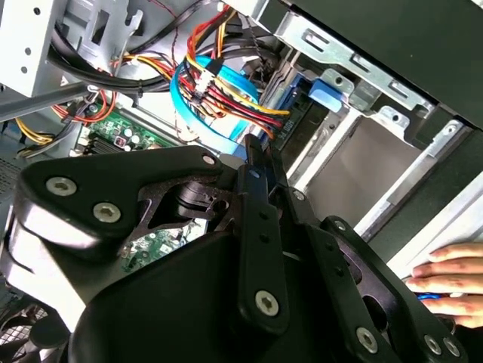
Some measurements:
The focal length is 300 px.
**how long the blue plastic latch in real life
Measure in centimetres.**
1.8

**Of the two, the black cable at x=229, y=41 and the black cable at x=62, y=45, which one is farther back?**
black cable at x=229, y=41

